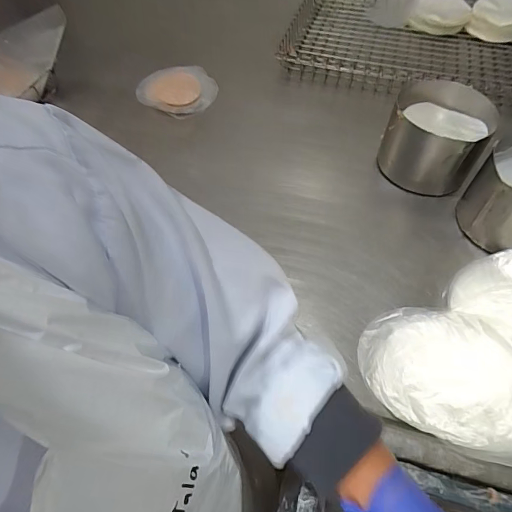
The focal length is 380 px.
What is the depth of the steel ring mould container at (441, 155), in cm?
59.0
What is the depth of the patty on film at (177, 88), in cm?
73.9
